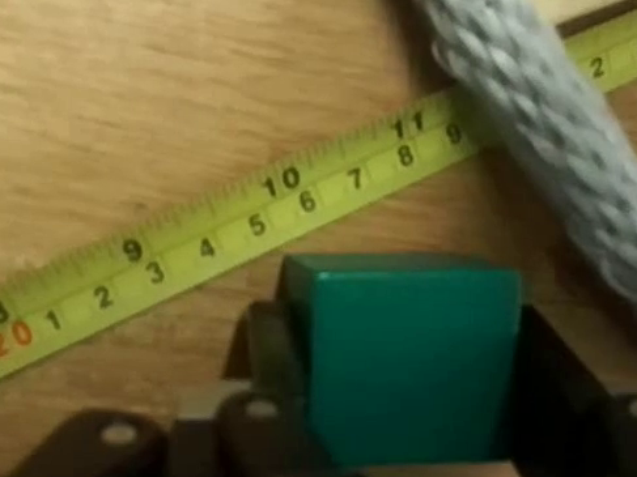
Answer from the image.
Between the surface at <35, 343> and the surface at <196, 314>, the distance is 1 inch.
The surface at <523, 11> lies at a distance from the surface at <408, 32> of about 1 inch.
Going straight from the surface at <137, 256> to the surface at <98, 451> covers 2 inches.
The surface at <35, 343> appears at a camera distance of 6 inches.
Measured from the camera, the surface at <408, 32> is 7 inches away.
In this image, the depth of the surface at <137, 256> is roughly 6 inches.
From the viewpoint of this photo, the surface at <98, 451> is 4 inches away.
